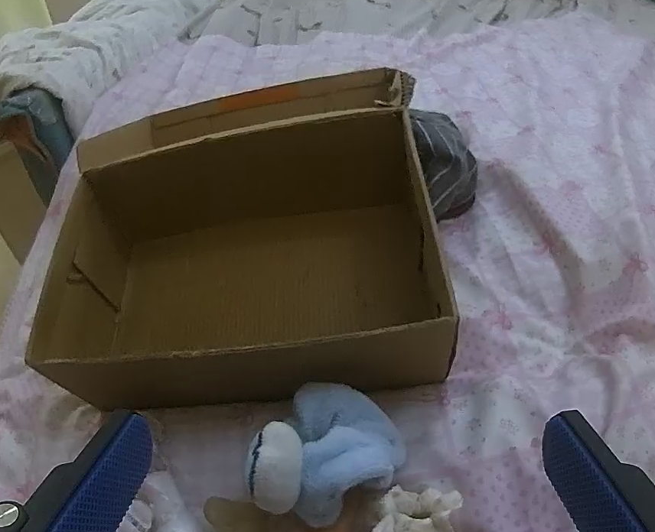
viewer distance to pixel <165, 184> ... 0.39 meters
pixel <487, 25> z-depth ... 0.94 meters
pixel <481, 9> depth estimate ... 1.11 meters
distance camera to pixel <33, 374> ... 0.38 meters
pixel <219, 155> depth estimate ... 0.37 meters
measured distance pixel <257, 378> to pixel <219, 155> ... 0.19 meters
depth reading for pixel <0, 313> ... 1.41 meters
